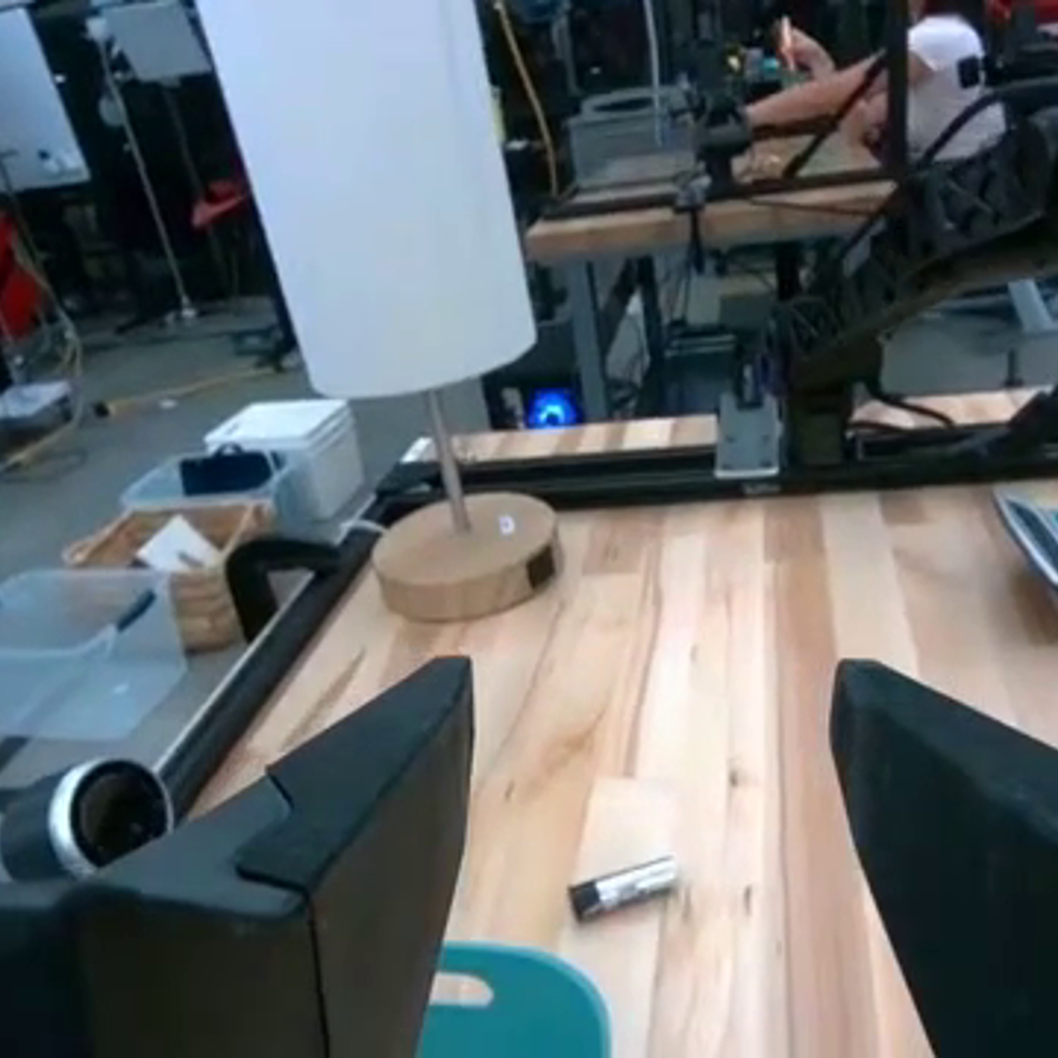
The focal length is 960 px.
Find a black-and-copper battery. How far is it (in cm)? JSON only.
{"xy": [606, 894], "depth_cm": 42.7}
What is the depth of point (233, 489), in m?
2.805
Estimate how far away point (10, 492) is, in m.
3.733
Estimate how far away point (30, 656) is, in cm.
210.6
